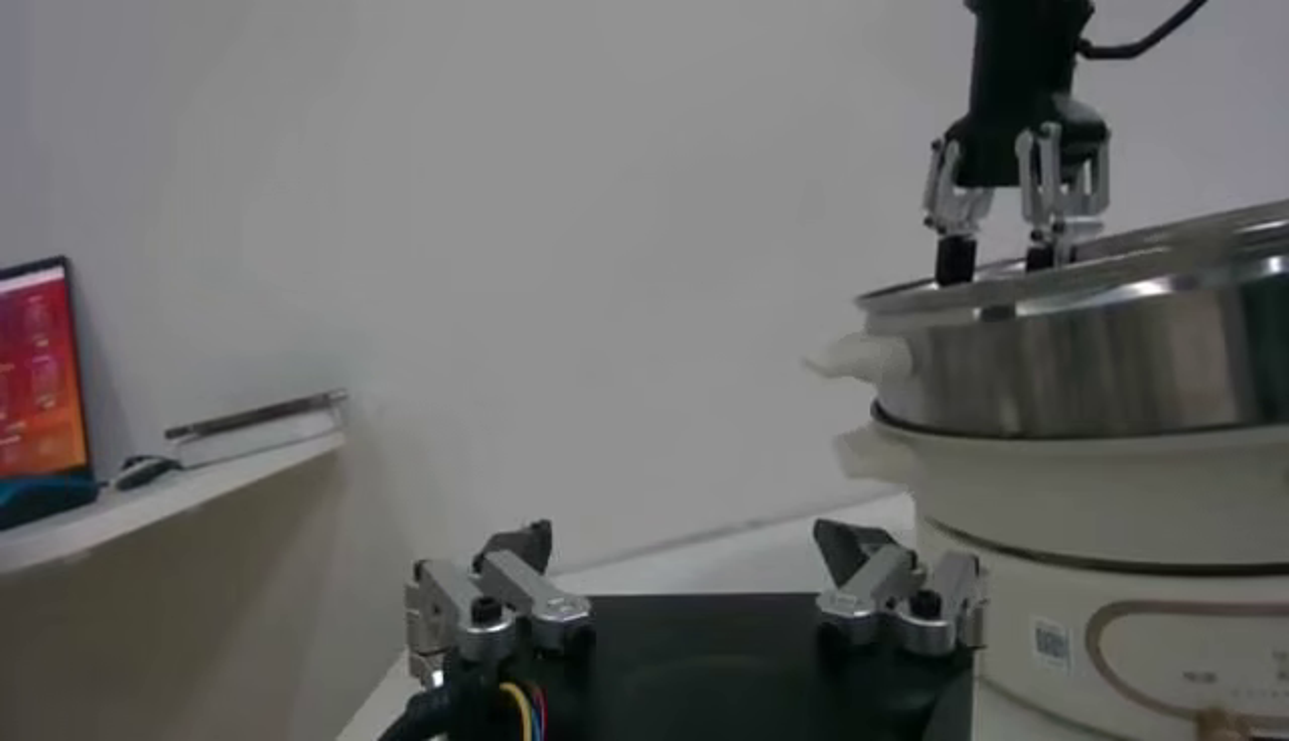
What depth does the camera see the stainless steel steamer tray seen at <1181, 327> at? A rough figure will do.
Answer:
Roughly 24 cm.
